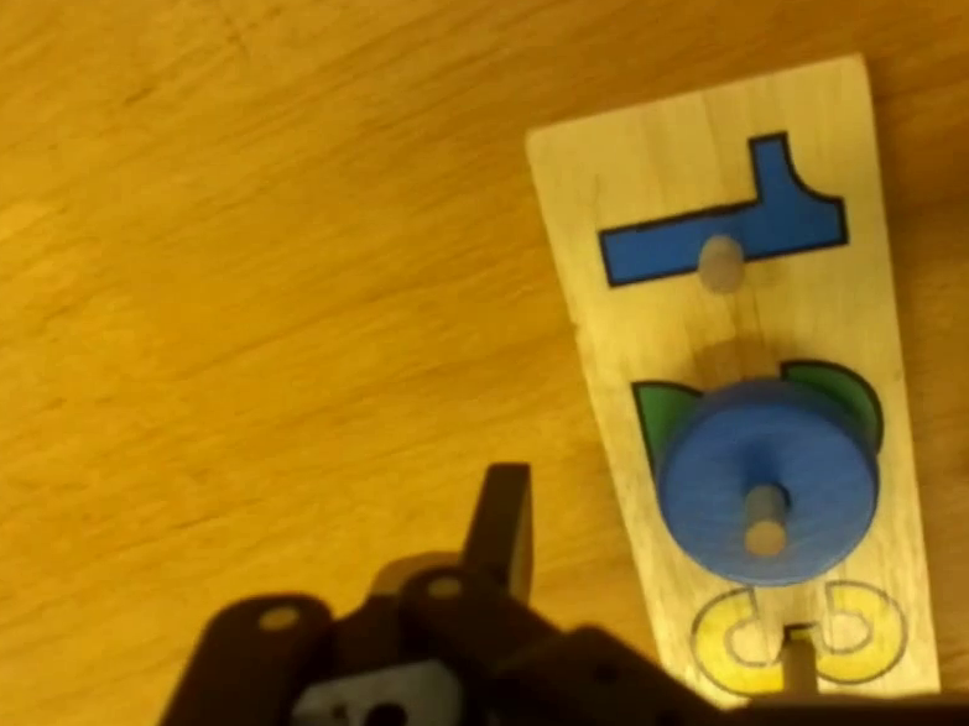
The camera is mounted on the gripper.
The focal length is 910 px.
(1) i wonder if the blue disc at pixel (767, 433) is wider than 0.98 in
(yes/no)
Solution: Yes.
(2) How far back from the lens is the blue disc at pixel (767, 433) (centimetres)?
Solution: Roughly 15.8 cm.
